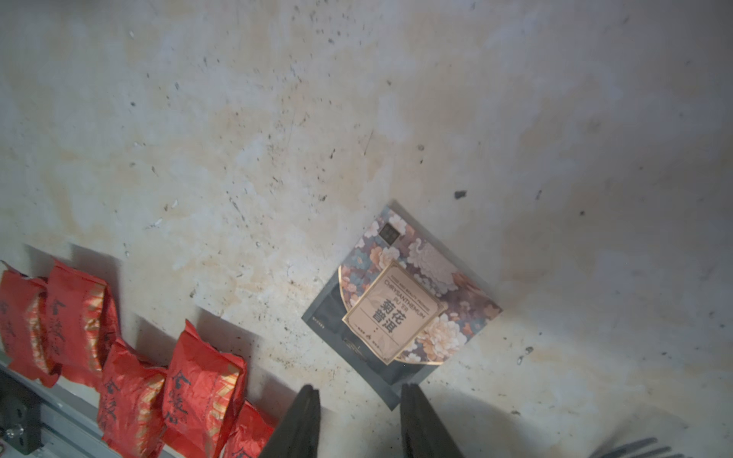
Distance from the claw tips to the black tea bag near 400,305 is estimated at six centimetres.
